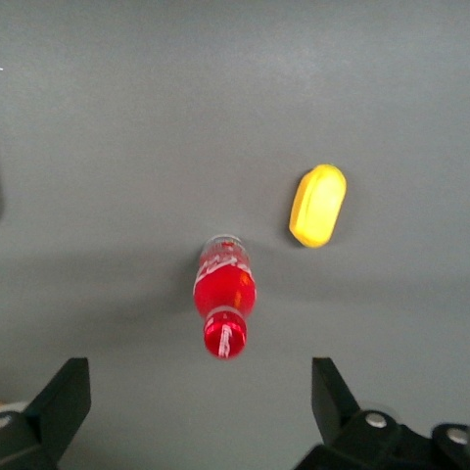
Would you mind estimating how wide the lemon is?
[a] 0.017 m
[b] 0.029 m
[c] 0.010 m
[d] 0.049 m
d
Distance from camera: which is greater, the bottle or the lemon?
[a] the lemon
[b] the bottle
a
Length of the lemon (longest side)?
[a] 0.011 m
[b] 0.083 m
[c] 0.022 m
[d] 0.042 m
b
